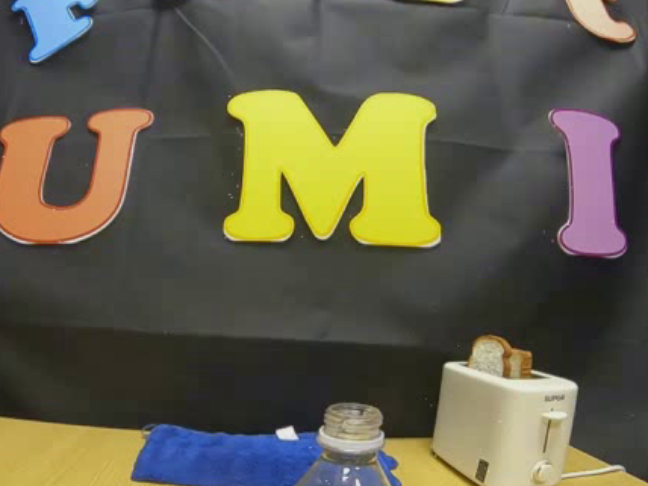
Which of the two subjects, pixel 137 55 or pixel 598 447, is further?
pixel 137 55

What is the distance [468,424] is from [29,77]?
1015mm

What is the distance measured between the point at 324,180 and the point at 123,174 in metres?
0.322

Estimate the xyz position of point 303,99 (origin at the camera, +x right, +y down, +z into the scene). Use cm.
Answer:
(-2.4, -26.9, 76.3)

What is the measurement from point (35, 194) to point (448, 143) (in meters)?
0.681

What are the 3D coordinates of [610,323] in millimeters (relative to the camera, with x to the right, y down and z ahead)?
(504, 120, 727)

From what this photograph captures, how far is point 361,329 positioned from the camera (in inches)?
26.54

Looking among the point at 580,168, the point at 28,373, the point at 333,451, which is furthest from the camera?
the point at 580,168

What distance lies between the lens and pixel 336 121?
75.3 centimetres

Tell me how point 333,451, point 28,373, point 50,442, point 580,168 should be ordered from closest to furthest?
1. point 333,451
2. point 50,442
3. point 28,373
4. point 580,168

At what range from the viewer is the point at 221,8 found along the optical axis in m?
0.828

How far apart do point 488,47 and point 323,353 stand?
2.300 ft

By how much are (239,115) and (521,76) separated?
0.514 metres

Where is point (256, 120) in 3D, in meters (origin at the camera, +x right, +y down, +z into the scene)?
(-0.098, -0.226, 0.750)

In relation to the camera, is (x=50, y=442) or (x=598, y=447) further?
(x=598, y=447)

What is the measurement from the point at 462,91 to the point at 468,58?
0.316ft

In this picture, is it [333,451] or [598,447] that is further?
[598,447]

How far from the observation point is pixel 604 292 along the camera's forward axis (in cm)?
73.3

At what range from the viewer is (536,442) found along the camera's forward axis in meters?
0.468

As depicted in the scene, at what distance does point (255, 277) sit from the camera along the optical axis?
68.5cm

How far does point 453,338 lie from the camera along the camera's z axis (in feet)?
2.246

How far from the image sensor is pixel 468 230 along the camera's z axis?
0.720 meters

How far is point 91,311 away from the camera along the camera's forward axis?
65.8cm
